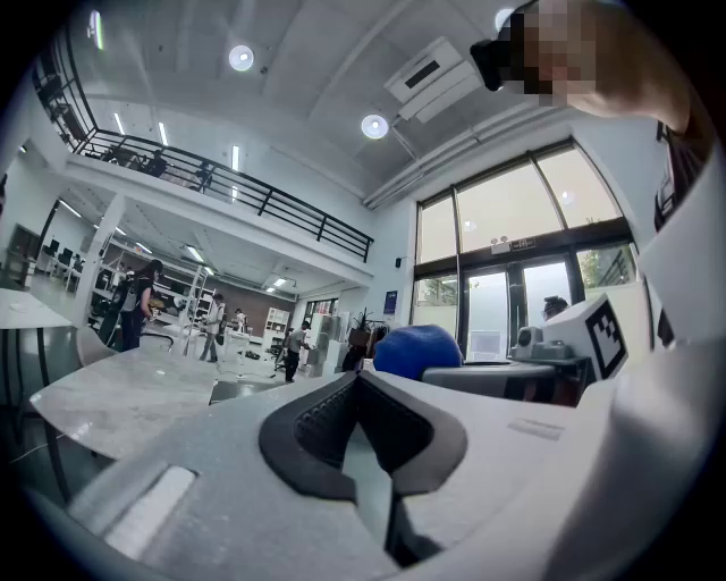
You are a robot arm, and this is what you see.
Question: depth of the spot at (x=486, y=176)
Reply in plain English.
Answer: I'd say 2.56 m.

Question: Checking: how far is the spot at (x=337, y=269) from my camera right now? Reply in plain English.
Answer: That's 3.55 m.

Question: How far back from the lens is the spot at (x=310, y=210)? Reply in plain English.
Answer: It's 3.60 m away.

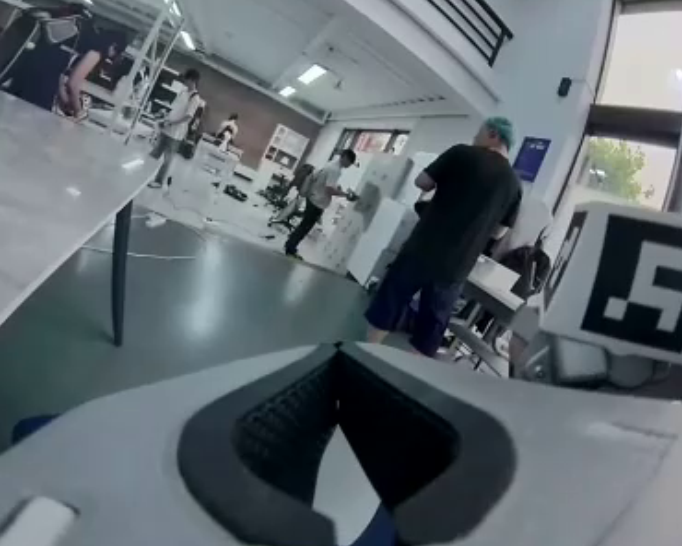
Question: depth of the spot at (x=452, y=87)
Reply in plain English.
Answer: I'd say 2.34 m.

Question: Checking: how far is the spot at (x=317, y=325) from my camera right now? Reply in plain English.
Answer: That's 1.98 m.

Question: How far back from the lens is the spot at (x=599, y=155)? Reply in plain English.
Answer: It's 1.88 m away.

